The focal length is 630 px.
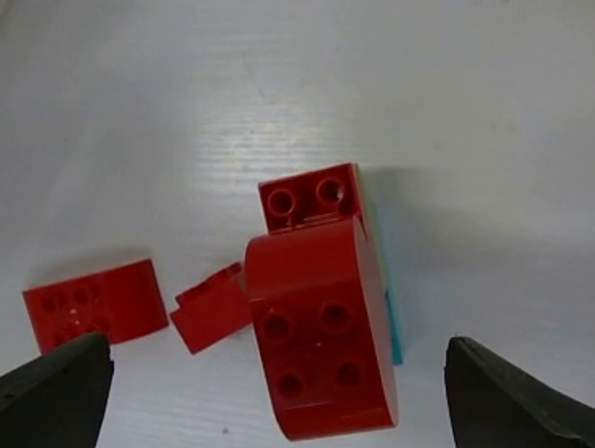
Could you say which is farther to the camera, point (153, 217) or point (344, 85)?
point (153, 217)

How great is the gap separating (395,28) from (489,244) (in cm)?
9.2

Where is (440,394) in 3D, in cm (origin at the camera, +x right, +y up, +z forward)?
(6.0, -7.1, 25.8)

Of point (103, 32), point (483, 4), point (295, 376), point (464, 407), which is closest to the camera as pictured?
point (464, 407)

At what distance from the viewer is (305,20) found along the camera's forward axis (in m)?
0.255

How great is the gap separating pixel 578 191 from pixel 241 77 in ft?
0.459

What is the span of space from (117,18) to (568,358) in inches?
9.11

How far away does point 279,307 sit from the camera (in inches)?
6.60

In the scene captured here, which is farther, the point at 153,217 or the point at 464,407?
the point at 153,217

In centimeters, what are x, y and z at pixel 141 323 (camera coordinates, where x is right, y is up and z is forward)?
(-6.7, -4.3, 26.7)

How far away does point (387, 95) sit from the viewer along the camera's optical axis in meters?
0.251

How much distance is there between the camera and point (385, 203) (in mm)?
255

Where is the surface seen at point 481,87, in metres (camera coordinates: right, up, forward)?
(0.071, 0.052, 0.244)

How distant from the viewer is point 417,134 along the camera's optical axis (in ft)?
0.821

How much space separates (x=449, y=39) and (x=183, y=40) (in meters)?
0.107

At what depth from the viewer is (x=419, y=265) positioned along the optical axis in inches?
10.03

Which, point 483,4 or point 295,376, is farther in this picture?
point 483,4

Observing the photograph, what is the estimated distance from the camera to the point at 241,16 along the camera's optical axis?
25.9 centimetres

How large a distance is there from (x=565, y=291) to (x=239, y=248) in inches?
5.23

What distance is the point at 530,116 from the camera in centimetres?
24.2

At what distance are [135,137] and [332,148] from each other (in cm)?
8.5

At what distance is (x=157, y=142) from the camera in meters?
0.271

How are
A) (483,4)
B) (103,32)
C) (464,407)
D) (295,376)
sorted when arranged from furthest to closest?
1. (103,32)
2. (483,4)
3. (295,376)
4. (464,407)
